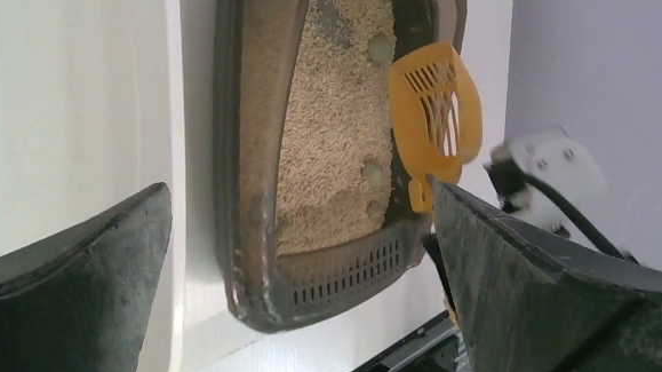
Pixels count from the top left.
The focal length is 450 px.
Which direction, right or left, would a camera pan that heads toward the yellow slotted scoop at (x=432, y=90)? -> right
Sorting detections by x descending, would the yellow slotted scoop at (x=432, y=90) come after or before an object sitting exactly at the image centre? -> before
